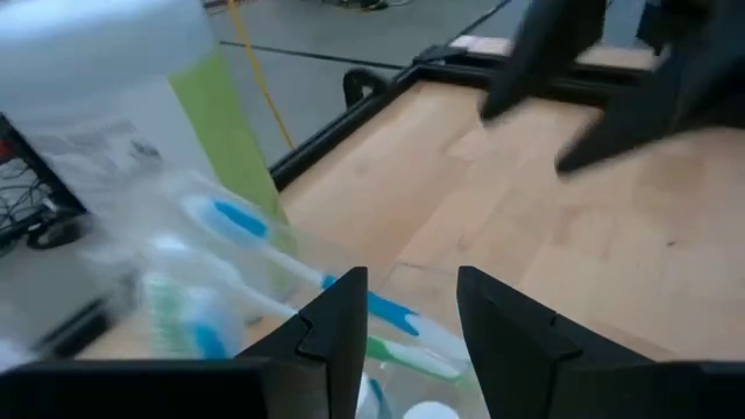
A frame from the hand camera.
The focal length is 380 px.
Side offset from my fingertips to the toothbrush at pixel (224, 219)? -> 0.063 meters to the left.
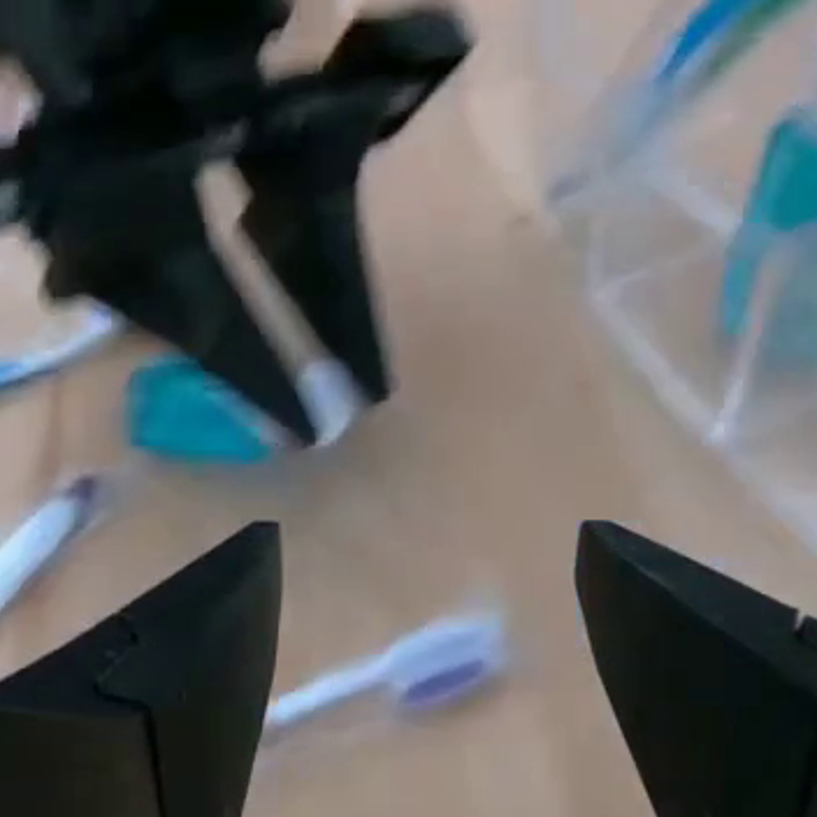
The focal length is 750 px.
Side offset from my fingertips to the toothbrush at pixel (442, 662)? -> 0.011 meters to the right.
